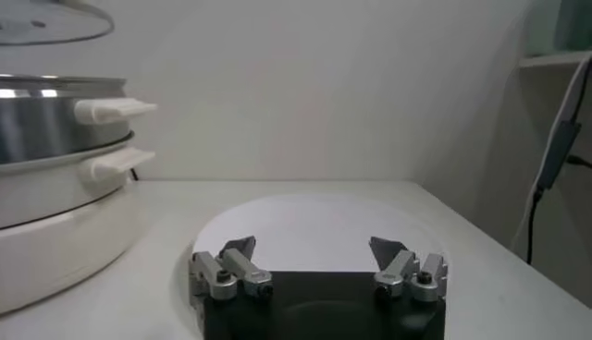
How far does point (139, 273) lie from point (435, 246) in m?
0.37

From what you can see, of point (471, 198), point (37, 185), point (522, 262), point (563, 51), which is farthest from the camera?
point (471, 198)

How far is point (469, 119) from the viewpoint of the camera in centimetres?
67.0

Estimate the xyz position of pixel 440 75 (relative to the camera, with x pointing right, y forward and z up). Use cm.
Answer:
(29.8, 63.5, 20.2)

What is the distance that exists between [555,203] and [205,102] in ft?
2.52

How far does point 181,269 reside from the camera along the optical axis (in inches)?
14.41

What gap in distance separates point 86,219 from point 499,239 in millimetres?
894

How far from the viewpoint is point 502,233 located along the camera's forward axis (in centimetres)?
78.1

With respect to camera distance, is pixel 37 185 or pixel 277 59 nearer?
pixel 37 185

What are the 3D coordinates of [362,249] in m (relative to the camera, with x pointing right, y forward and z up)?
(0.085, 0.411, -0.107)

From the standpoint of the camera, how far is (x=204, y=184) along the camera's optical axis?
0.65 metres

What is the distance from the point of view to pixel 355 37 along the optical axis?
59.9 cm

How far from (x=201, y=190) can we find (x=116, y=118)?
32.5cm

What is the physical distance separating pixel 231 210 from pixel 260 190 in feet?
0.57

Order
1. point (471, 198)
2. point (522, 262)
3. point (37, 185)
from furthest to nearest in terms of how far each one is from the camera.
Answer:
point (471, 198), point (522, 262), point (37, 185)

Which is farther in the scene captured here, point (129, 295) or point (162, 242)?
point (162, 242)

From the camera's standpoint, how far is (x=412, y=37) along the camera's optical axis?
1.991 ft

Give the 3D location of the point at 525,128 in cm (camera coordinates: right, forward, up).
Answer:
(51.8, 68.7, 9.7)

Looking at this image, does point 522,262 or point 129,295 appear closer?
point 129,295

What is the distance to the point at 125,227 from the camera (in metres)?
0.38

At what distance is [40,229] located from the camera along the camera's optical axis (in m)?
0.28

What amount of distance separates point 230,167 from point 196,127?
110 millimetres

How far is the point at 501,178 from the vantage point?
72.5cm
